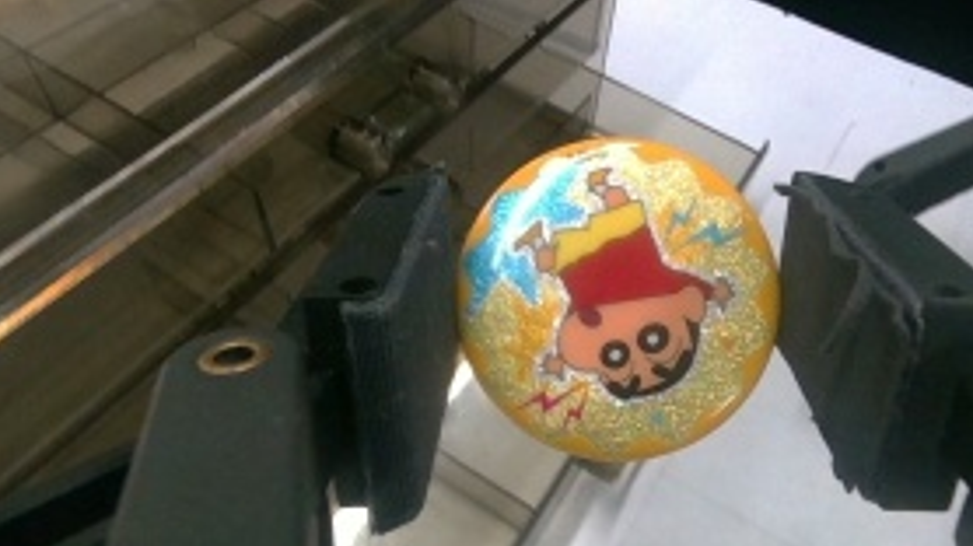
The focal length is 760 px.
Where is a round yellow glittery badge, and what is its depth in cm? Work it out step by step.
Pixel: (614, 267)
Edges: (619, 138), (619, 460)
Apparent size = 460 - 138 = 322 px
True size: about 4.1 cm
Depth = focal length * true size / apparent size = 760 * 4.1 / 322 = 9.7 cm
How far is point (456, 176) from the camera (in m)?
0.212
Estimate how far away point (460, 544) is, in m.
0.197
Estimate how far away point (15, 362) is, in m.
0.112
